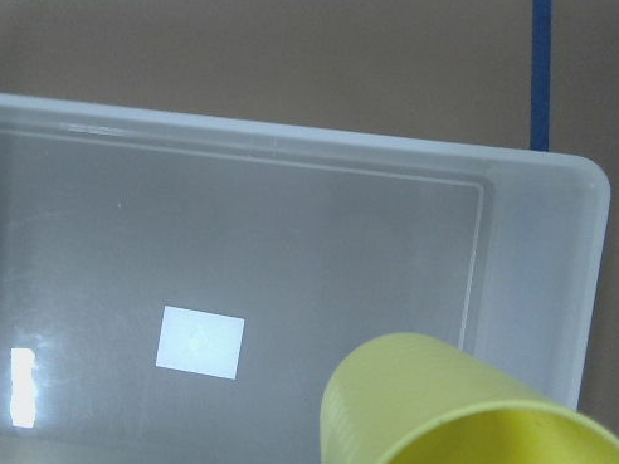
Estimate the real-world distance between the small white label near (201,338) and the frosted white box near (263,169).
3.9 in
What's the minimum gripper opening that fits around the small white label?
1.7 in
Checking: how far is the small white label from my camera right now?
12.6 in
